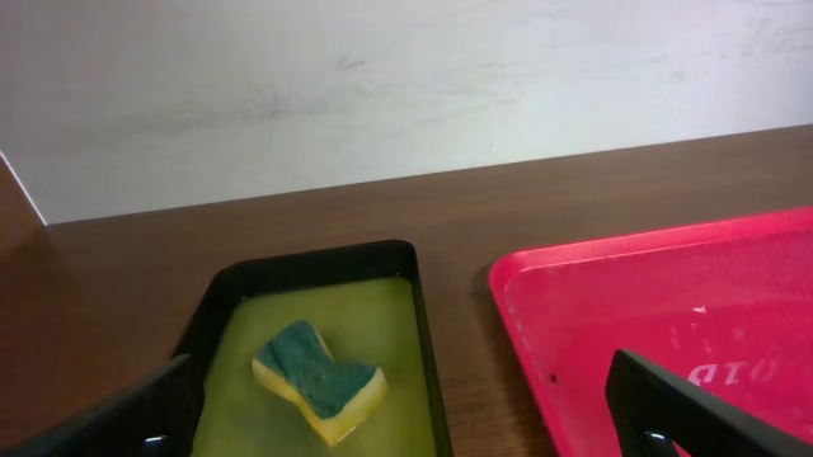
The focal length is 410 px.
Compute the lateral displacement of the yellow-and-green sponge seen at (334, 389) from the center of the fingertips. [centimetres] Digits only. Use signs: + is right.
-4.6

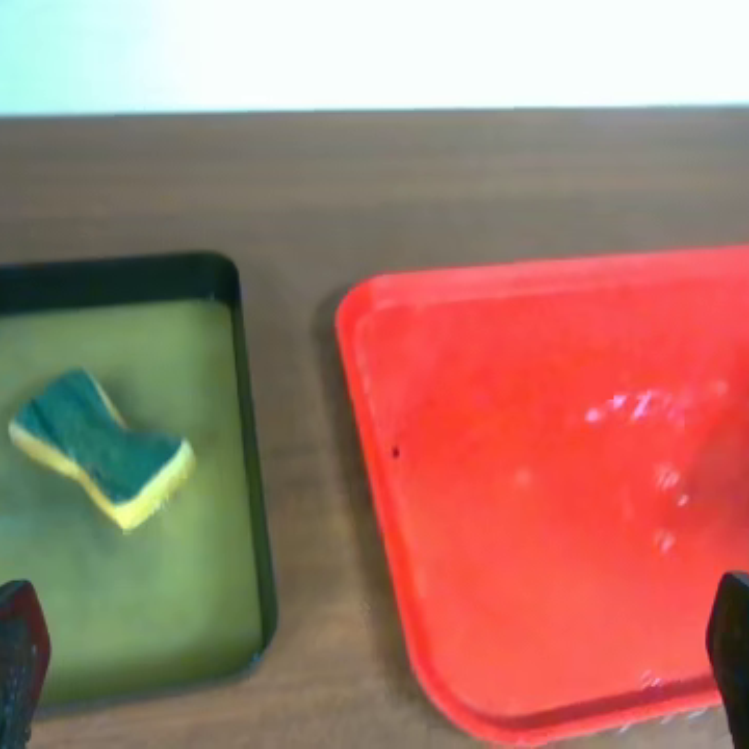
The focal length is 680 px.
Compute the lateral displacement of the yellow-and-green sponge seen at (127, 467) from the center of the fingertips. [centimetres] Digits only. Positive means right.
-13.1

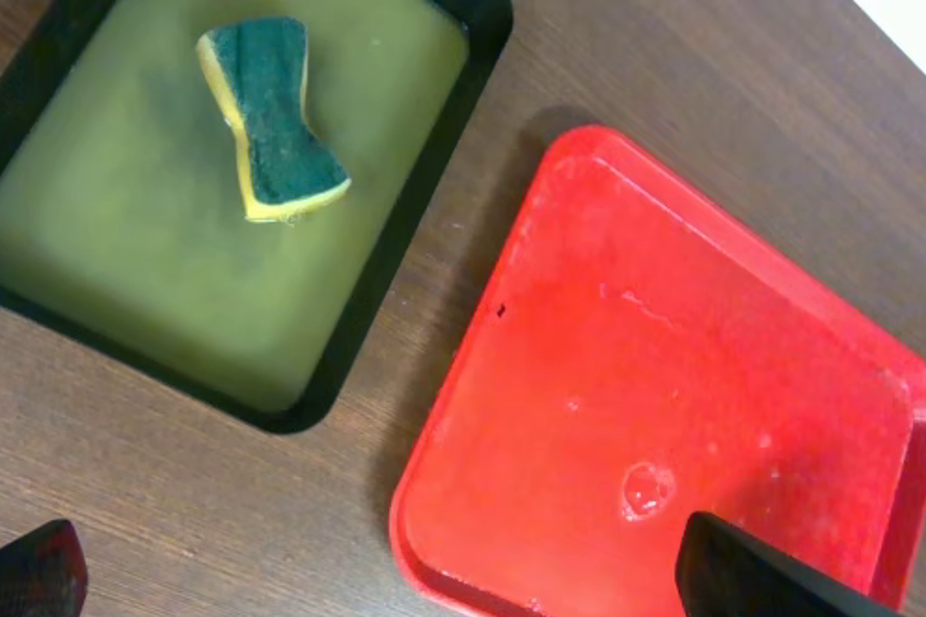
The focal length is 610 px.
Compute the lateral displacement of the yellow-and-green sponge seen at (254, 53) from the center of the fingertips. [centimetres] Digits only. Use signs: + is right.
-6.3

